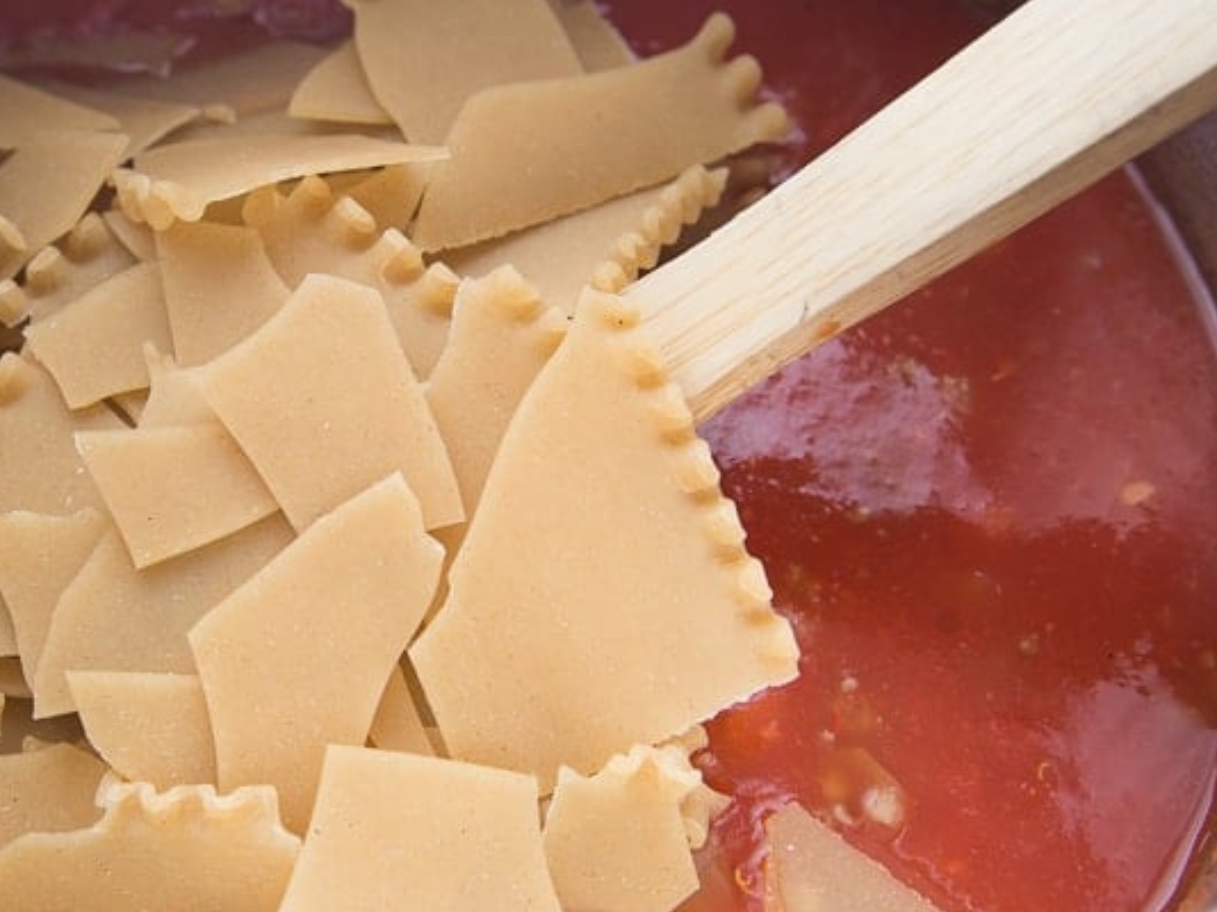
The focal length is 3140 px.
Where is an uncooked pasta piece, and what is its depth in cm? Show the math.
Position in the image: (598, 571)
Opposite edges: (548, 785), (630, 306)
Span in the image = √((630 − 548)² + (785 − 306)²) = 486 px
True span ≈ 5.5 cm
Depth = focal length × true span ÷ span in the image = 3140 × 5.5 ÷ 486 = 35.5 cm
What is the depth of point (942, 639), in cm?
38.1
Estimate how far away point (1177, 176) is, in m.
0.422
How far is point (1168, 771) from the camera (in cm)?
37.7
